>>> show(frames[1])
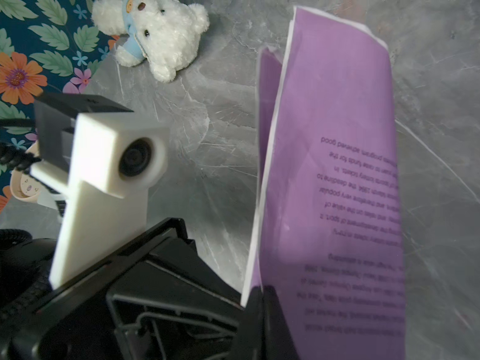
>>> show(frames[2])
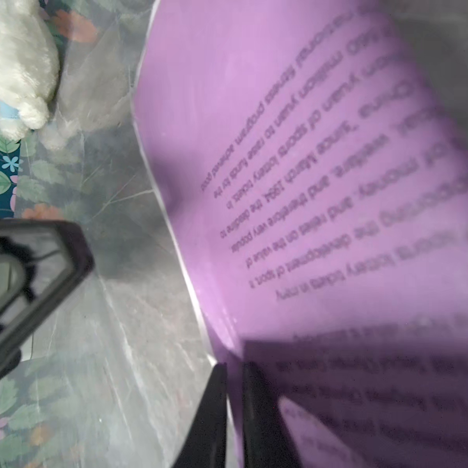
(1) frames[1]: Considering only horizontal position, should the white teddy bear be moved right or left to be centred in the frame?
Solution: right
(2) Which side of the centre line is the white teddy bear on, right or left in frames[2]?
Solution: left
